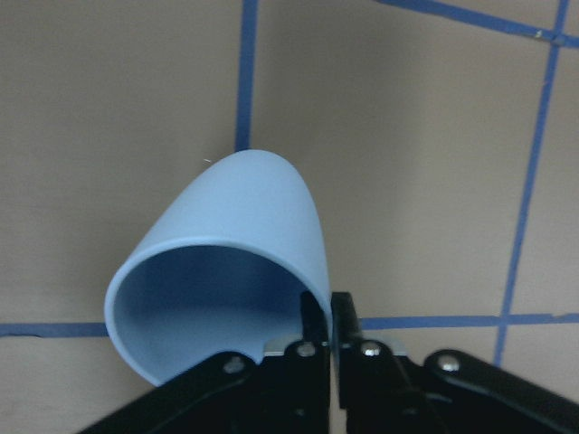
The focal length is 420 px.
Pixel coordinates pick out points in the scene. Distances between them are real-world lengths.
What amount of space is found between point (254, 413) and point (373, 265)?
0.850ft

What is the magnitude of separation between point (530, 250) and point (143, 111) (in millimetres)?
367

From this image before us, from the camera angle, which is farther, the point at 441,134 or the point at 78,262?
the point at 441,134

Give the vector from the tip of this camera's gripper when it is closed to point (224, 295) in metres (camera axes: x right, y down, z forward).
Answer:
(-0.046, -0.001, 0.043)

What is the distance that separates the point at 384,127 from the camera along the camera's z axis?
1.038ft

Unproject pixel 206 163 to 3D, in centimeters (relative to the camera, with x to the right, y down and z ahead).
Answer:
(-5.8, -3.4, 27.2)

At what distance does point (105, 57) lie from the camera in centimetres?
23.7

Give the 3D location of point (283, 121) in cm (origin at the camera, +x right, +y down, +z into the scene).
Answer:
(-0.9, -6.3, 28.5)

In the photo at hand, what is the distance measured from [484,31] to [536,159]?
0.422ft

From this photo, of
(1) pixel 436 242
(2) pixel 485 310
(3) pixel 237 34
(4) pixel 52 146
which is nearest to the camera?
(4) pixel 52 146

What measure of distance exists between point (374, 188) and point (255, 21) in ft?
0.477

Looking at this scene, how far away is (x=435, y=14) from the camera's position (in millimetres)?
311

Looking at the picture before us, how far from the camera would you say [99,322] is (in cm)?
26.7

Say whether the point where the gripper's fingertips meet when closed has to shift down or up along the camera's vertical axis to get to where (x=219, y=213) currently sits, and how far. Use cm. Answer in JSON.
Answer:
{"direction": "up", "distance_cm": 3.9}

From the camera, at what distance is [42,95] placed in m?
0.229

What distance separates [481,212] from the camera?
37.3 cm

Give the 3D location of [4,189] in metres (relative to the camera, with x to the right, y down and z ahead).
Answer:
(-0.161, -0.014, 0.232)

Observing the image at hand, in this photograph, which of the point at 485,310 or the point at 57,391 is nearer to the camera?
the point at 57,391

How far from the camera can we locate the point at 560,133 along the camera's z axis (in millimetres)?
391

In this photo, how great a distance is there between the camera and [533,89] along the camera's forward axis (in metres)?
0.365

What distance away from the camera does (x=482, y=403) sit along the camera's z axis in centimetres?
9.4

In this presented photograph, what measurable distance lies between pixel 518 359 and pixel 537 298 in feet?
0.218

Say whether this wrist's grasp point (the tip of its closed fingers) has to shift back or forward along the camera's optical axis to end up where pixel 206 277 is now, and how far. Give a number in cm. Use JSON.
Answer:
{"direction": "forward", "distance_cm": 4.6}

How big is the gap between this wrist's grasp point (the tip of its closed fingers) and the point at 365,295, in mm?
191

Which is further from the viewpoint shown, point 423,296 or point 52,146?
point 423,296

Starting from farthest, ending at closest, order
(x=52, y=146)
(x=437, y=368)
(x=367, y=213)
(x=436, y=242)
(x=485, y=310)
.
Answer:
(x=485, y=310), (x=436, y=242), (x=367, y=213), (x=52, y=146), (x=437, y=368)

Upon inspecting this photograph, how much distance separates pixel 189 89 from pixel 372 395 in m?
0.217
